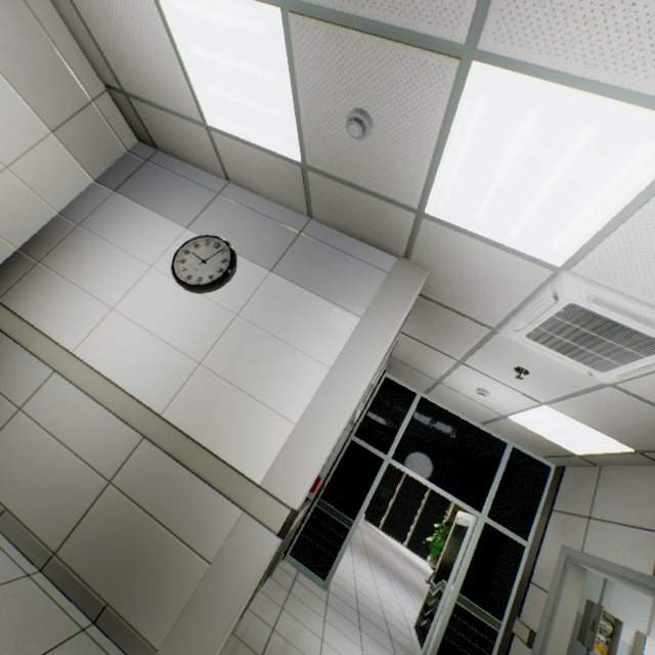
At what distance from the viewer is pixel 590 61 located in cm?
128

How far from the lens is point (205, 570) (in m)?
2.09

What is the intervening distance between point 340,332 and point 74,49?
337 centimetres

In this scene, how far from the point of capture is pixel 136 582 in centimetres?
208

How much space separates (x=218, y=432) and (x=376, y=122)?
7.65 feet

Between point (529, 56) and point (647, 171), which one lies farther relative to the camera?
point (647, 171)

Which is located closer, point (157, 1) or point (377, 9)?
point (377, 9)

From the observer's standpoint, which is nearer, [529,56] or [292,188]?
[529,56]

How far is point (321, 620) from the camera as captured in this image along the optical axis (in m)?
3.78

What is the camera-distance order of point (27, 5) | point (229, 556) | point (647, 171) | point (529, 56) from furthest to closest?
1. point (27, 5)
2. point (229, 556)
3. point (647, 171)
4. point (529, 56)

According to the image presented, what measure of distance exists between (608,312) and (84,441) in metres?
3.78

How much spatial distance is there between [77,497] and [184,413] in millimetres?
875

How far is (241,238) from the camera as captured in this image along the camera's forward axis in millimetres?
3107

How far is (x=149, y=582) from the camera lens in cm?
207

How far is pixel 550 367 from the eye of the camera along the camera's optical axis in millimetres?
3094

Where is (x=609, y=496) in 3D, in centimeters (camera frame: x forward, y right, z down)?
(393, 338, 203)

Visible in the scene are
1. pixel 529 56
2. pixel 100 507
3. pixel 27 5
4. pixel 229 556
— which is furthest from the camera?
pixel 27 5

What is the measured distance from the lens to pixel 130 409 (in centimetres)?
246

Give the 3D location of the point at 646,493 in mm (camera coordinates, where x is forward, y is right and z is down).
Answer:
(3490, 3398, 1772)

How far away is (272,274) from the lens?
294 cm

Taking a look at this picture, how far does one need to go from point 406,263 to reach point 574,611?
452 cm

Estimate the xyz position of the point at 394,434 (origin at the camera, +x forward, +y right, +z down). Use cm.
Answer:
(550, 112, 179)

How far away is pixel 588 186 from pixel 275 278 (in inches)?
86.6
